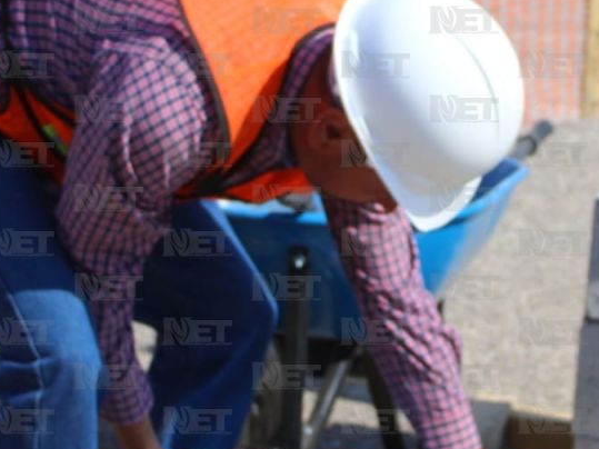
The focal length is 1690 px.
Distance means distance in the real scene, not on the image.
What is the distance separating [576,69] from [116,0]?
7.33m

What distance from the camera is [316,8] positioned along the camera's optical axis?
3100 mm

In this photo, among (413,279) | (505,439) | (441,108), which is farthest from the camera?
(505,439)

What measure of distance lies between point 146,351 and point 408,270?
2.41 m

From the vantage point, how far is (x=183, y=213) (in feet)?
12.6

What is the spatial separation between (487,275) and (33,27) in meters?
3.62

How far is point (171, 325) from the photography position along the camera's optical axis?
13.2 feet

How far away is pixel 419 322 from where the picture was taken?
3.37m

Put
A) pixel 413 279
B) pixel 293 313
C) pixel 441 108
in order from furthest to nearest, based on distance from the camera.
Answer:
pixel 293 313 → pixel 413 279 → pixel 441 108

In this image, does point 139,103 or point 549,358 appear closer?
point 139,103

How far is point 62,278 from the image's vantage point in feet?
10.9

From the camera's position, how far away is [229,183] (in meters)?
3.23

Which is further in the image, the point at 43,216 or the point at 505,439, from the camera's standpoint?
the point at 505,439

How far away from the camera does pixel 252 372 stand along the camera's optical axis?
13.1 feet

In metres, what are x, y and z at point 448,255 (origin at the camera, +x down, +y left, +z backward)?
(0.08, -0.38, -4.26)

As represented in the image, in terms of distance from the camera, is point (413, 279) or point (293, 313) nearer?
point (413, 279)

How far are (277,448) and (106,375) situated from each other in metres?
1.26

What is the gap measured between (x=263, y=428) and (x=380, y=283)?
1.25 m

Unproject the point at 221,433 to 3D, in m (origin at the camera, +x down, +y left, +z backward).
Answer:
(0.49, 0.18, -4.01)

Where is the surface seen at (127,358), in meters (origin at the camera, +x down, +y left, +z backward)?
(0.25, 0.33, -3.26)

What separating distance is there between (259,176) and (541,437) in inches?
88.9

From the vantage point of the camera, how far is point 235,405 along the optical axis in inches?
158

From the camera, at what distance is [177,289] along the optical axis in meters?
3.91
